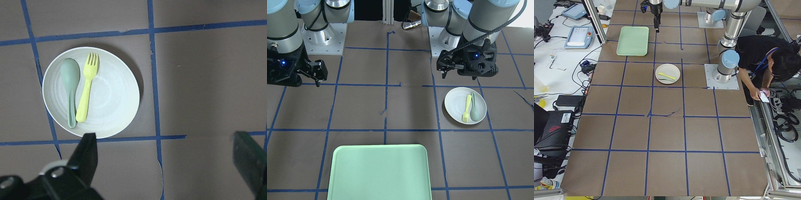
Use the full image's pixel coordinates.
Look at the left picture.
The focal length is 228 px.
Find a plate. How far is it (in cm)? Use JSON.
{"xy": [112, 98], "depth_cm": 48.5}
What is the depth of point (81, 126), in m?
0.501
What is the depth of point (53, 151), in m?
0.536
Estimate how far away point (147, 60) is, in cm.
45.7
